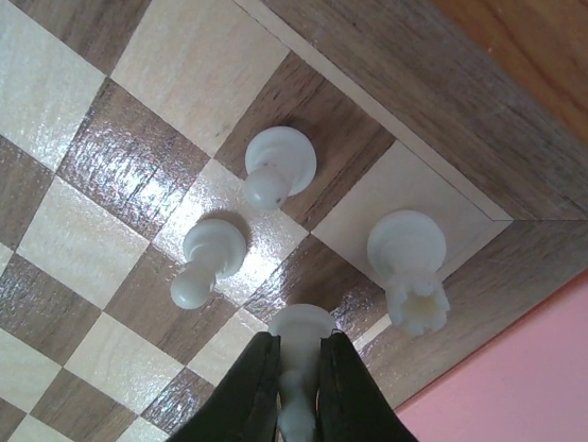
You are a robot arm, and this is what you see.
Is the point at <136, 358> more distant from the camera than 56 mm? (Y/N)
Y
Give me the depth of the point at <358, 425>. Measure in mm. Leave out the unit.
56
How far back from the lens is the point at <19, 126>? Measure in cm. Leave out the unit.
10.2
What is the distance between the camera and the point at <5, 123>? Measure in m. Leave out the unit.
0.102
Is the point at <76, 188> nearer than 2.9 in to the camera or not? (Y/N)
N
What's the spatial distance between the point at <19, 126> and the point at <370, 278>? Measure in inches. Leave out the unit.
3.8
